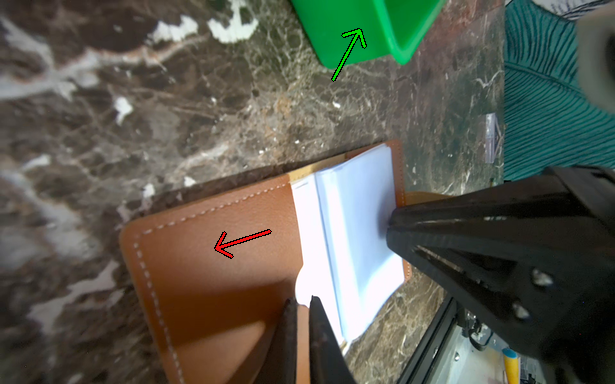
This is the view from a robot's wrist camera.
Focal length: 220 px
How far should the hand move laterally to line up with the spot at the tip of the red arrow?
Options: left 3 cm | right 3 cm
left 3 cm
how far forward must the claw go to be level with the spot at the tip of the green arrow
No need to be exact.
4 cm
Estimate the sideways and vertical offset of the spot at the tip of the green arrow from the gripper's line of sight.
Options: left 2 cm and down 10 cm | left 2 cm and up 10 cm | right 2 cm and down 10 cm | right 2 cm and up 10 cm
right 2 cm and up 10 cm
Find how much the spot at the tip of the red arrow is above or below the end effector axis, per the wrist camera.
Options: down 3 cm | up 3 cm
up 3 cm
